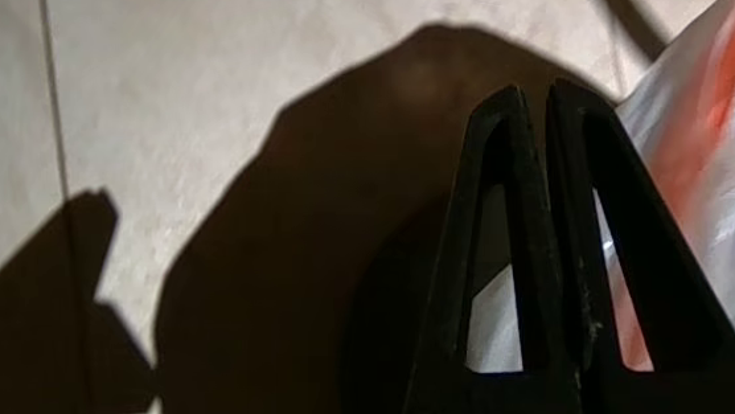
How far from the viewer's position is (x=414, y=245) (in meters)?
0.446

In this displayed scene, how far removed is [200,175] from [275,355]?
92 mm

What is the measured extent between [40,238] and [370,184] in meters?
0.154

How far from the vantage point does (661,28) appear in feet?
1.662

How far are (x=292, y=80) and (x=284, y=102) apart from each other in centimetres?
1.2

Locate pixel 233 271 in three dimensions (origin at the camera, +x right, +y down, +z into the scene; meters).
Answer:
(-0.062, 0.030, 0.417)

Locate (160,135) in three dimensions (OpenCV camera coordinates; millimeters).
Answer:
(-95, -34, 413)

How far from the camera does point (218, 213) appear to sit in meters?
0.417

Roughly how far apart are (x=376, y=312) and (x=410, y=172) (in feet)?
0.243

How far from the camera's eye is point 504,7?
47.4 cm

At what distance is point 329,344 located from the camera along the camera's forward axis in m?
0.427

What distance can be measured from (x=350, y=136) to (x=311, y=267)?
69 mm

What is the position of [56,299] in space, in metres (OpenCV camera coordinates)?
(-0.134, 0.039, 0.393)

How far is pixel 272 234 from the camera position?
0.424 m

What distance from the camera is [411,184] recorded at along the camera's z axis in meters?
0.448

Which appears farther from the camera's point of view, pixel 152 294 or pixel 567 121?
pixel 152 294

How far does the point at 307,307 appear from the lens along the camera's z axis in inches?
16.77

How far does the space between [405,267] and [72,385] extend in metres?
0.162

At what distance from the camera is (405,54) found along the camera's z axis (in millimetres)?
454
